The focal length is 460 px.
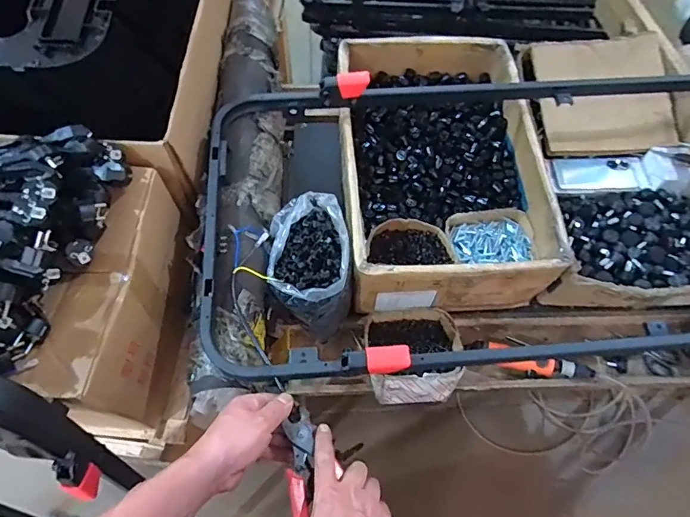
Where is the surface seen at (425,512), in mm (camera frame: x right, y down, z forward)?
(233, 740, 1344)

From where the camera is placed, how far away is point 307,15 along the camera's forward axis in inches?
59.60

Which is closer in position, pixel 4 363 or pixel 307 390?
pixel 4 363

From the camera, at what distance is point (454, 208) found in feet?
3.024

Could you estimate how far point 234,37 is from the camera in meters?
0.918

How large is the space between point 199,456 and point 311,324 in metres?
0.324

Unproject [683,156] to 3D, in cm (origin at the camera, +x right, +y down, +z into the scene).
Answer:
(66.5, -20.1, 90.8)

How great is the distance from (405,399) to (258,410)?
1.001ft

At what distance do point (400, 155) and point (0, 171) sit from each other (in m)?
0.669

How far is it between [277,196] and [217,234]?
5.82 inches

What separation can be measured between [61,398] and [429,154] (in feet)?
2.513

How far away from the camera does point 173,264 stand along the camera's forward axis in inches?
30.26

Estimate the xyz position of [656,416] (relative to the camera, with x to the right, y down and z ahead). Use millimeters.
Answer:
(1049, 530, 1552)

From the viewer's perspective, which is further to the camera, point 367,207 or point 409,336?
point 367,207

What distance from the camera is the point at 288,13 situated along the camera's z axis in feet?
6.765

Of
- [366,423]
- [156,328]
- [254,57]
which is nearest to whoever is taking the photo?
[156,328]

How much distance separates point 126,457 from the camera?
30.22 inches

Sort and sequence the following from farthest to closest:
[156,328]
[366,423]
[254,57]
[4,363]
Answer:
[366,423], [254,57], [156,328], [4,363]

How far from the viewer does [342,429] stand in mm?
1416

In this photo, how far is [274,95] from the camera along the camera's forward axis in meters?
0.818

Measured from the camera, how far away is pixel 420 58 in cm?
97.4

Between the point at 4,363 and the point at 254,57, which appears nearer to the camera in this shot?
the point at 4,363

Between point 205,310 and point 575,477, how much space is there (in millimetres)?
1292
